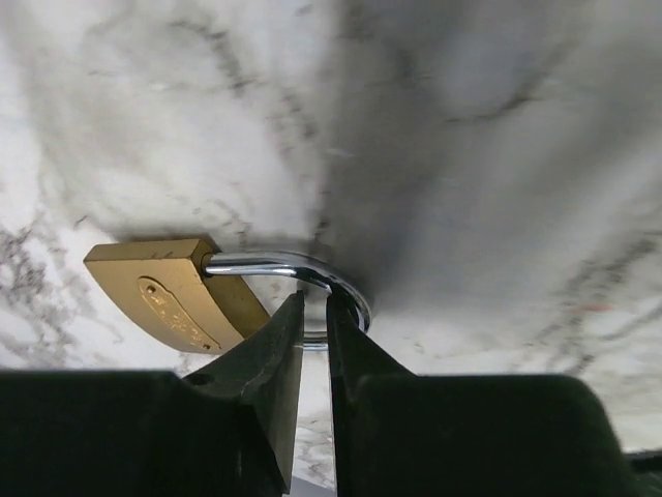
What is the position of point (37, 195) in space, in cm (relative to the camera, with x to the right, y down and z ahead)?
(-11.0, -2.2, 14.9)

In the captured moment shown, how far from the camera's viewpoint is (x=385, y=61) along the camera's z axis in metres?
0.077

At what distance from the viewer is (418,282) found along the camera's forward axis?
126 mm

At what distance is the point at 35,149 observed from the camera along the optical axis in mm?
127

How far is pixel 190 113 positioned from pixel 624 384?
164 mm

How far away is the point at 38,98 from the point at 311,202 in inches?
3.15

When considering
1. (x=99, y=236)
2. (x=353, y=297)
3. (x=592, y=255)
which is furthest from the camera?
(x=99, y=236)

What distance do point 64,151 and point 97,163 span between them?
11 millimetres

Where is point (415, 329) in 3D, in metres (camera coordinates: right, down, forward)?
(0.030, 0.028, 0.149)

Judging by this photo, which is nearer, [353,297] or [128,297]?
[353,297]

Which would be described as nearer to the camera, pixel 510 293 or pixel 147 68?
pixel 147 68

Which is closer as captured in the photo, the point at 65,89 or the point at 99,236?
the point at 65,89

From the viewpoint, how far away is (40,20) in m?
0.090

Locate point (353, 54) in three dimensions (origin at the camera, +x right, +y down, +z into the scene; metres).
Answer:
(0.004, -0.038, 0.077)

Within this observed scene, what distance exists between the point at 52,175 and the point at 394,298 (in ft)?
0.405

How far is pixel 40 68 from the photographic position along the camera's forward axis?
0.101m

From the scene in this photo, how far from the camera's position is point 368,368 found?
0.267 ft

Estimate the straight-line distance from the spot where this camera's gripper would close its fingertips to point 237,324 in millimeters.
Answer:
33

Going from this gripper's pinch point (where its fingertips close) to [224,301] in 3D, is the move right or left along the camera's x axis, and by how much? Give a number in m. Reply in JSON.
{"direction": "left", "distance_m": 0.034}

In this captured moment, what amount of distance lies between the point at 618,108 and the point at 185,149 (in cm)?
9.9

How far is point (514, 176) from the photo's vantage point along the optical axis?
3.47 inches

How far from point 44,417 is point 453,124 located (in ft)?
0.263

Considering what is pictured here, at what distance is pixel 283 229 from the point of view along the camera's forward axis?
12.5 centimetres

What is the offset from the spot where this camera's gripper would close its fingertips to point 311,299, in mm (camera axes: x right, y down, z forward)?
(-2, -1, 4)

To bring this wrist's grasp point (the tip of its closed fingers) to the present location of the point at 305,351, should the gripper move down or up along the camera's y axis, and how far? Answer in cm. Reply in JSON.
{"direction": "down", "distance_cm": 2.8}

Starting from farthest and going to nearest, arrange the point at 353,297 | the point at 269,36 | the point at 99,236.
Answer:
the point at 99,236 > the point at 353,297 > the point at 269,36

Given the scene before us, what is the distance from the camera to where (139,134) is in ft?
0.360
